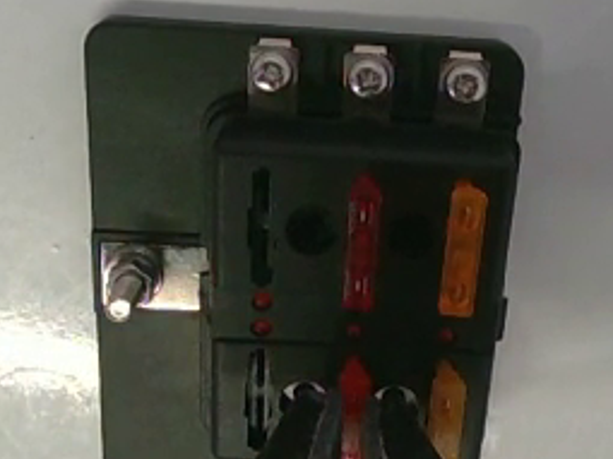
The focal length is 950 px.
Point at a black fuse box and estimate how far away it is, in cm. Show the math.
Position in the image: (157, 368)
Opposite edges: (92, 240), (504, 266)
Size in the image = sqrt((504 - 92)**2 + (266 - 240)**2) = 413 px
Physical size ~ 7.0 cm
Distance from the camera = focal length * physical size / size in the image = 950 * 7.0 / 413 = 16.1 cm
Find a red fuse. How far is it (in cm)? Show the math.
Position in the image: (361, 243)
Opposite edges: (358, 313), (367, 174)
Size in the image = sqrt((367 - 358)**2 + (313 - 174)**2) = 139 px
Physical size ~ 2.2 cm
Distance from the camera = focal length * physical size / size in the image = 950 * 2.2 / 139 = 15.0 cm
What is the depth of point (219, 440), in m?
0.159
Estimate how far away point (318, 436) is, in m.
0.120
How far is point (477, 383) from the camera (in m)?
0.156
